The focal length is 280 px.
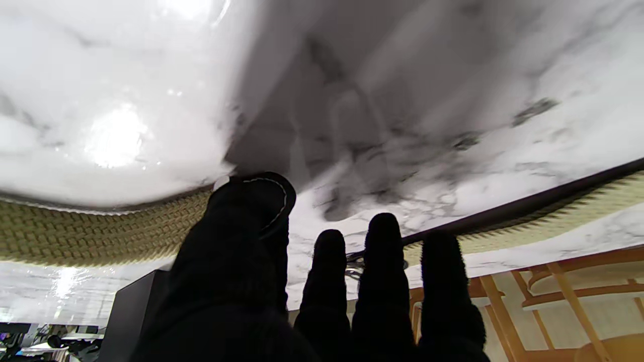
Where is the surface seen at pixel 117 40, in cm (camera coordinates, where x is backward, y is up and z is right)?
(-7.3, 4.1, -5.3)

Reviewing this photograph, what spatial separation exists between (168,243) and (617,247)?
375 millimetres

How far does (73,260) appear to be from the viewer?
13.5 cm

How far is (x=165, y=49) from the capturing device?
7.6 centimetres

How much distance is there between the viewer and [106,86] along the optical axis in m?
0.085

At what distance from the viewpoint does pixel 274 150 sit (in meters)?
0.115

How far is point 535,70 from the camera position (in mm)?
85

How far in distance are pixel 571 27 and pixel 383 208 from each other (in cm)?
11.1

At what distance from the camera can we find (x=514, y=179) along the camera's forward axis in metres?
0.142

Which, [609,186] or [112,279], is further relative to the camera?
[112,279]

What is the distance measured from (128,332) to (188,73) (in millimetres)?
284

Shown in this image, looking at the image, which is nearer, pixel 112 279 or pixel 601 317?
pixel 112 279

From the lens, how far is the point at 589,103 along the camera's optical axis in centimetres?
9.8

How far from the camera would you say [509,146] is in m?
0.118

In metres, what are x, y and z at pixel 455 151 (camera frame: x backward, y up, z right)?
(-0.120, 0.018, 0.061)

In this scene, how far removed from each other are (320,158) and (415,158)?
0.043 m

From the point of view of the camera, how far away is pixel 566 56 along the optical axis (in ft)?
0.266

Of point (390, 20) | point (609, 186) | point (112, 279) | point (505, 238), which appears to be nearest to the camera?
point (390, 20)

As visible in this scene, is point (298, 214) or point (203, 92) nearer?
point (203, 92)

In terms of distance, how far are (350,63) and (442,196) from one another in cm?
10.5

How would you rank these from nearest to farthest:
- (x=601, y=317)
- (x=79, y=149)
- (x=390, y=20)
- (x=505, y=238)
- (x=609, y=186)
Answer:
(x=390, y=20)
(x=79, y=149)
(x=609, y=186)
(x=505, y=238)
(x=601, y=317)

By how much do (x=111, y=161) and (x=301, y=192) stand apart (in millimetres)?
86

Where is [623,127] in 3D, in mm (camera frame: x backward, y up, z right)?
(-110, 26, 125)
